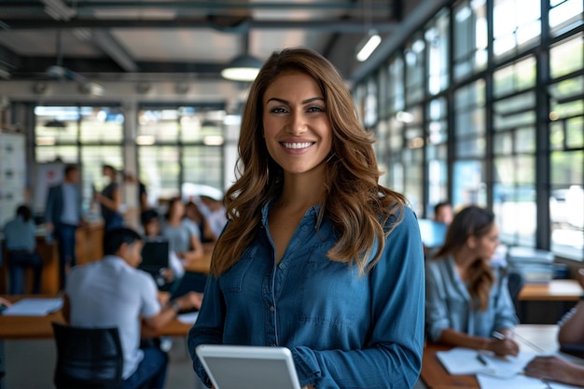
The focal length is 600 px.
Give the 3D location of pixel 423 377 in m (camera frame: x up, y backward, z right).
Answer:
(-0.74, -2.40, 0.53)

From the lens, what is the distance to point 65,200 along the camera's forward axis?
8406 millimetres

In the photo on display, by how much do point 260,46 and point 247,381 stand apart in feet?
42.2

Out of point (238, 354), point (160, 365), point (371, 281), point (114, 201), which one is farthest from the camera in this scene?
point (114, 201)

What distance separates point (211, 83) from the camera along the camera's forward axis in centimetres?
1578

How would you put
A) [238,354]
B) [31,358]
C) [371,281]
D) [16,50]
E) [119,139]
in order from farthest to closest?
[119,139] → [16,50] → [31,358] → [371,281] → [238,354]

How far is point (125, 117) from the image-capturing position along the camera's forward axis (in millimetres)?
15742

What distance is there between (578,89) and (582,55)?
261 mm

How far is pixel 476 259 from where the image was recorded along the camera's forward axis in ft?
9.93

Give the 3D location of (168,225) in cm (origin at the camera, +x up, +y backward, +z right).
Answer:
(-33, -650, -134)

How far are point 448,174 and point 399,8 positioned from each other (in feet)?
7.85

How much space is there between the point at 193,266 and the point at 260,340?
4.66m

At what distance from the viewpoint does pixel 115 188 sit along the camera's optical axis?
30.7 ft

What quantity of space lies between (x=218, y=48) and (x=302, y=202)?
12831 mm

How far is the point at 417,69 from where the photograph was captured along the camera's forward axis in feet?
28.9

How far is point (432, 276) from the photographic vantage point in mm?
2984

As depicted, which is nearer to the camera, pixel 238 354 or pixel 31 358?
pixel 238 354

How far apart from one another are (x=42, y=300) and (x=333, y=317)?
11.2 ft

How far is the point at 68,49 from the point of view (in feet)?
44.1

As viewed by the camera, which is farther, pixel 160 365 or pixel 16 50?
pixel 16 50

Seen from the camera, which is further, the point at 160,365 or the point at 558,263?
the point at 558,263

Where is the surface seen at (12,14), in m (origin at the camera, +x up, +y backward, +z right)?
(1.92, -6.38, -2.98)

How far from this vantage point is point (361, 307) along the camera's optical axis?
48.3 inches
